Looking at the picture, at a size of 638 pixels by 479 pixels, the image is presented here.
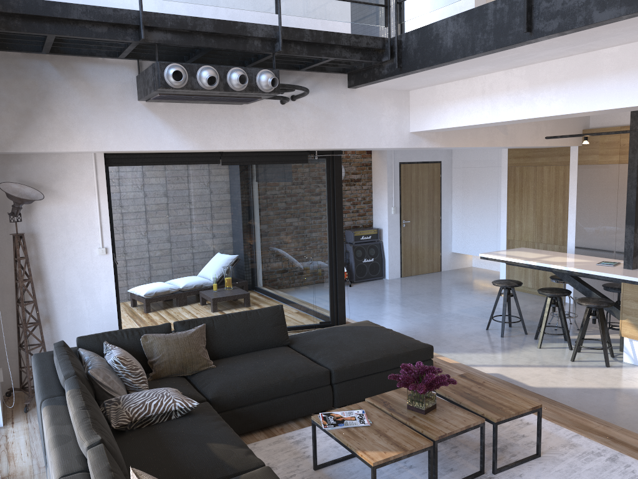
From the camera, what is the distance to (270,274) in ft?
20.8

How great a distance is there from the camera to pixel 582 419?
157 inches

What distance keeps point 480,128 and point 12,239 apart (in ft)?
16.9

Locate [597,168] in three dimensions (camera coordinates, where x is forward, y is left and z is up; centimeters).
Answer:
(748, -377, 107)

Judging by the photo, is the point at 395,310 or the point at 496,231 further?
the point at 496,231

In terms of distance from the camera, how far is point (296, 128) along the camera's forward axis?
5447mm

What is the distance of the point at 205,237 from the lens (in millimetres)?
6121

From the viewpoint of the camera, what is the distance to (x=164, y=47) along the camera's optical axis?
4.41 m

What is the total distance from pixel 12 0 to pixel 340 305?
14.3 feet

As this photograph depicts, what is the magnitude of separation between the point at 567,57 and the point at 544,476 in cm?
314

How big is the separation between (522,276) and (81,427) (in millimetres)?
7545

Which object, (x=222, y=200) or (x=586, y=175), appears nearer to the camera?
(x=222, y=200)

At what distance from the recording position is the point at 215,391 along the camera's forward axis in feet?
12.5

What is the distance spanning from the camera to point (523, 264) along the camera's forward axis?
6.54 metres

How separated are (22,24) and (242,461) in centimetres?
310

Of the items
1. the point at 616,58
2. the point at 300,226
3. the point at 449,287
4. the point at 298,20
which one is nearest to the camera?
the point at 616,58

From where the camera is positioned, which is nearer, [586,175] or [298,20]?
[298,20]

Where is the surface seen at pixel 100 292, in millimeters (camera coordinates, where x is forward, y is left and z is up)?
(5075, 2006, -411)

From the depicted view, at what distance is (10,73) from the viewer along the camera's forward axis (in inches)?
165

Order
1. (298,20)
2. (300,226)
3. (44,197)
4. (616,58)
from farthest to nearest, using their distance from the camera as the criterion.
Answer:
(300,226) → (298,20) → (44,197) → (616,58)

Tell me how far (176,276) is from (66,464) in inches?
147

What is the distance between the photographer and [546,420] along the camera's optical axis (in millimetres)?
3981

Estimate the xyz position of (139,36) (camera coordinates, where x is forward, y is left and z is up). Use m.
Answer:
(3.96, 1.29, 1.52)
